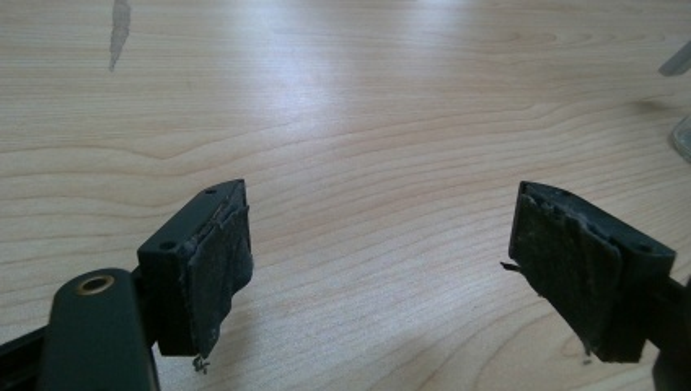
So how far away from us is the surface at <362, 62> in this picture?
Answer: About 225 millimeters from the camera.
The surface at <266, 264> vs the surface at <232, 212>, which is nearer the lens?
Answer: The surface at <232, 212> is in front.
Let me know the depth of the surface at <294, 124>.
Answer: 175 millimeters from the camera.
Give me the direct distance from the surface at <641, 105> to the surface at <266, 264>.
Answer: Approximately 301 millimeters.
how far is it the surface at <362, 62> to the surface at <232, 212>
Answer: My estimate is 171 millimeters.
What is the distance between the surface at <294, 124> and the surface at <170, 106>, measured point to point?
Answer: Approximately 58 millimeters.
